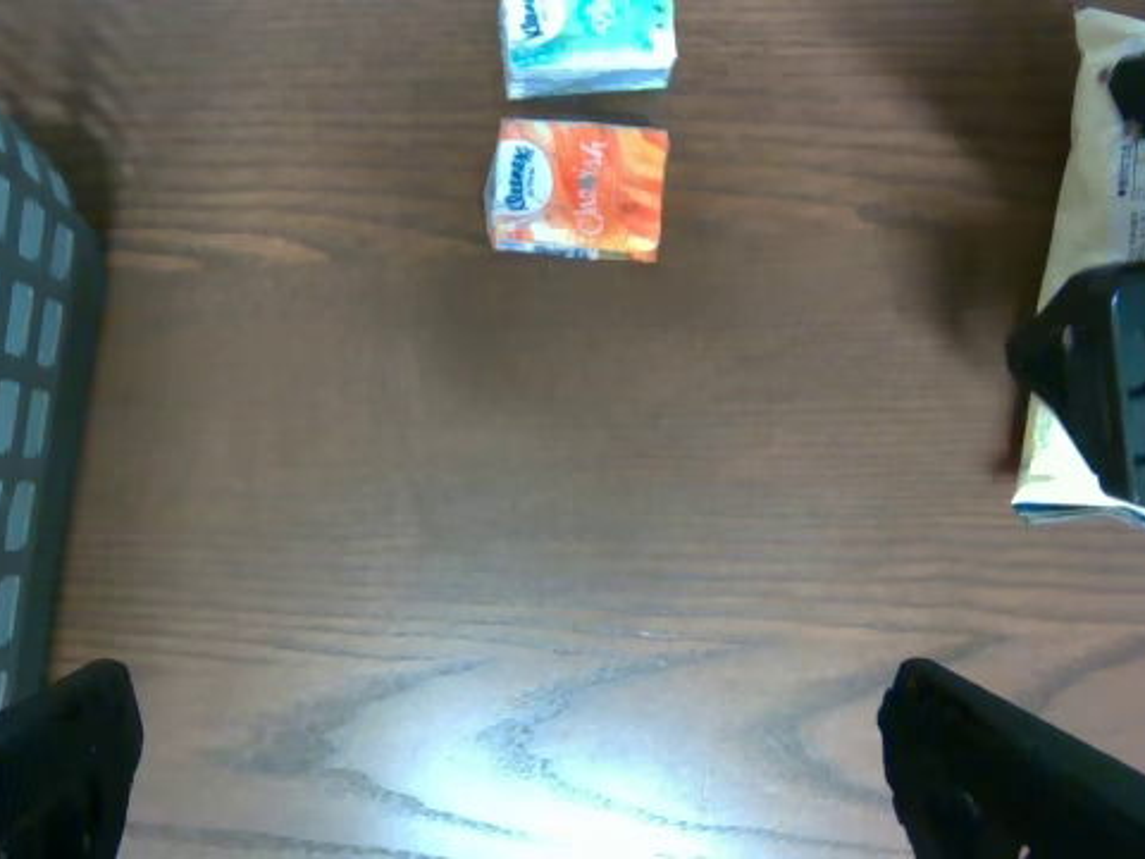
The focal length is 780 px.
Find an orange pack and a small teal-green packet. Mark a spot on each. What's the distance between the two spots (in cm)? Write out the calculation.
Orange pack: at (578, 170), depth: about 32.8 cm
Small teal-green packet: at (583, 46), depth: about 33.2 cm
Difference in the image plane: about 5.5 cm
Depth difference = 33.2 - 32.8 = 0.4 cm
Straight-line distance = sqrt(difference in the image plane^2 + depth difference^2) = sqrt(5.5^2 + 0.4^2) = 5.5 cm
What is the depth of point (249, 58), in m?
0.371
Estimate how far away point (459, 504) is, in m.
0.341
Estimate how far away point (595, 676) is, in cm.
33.0
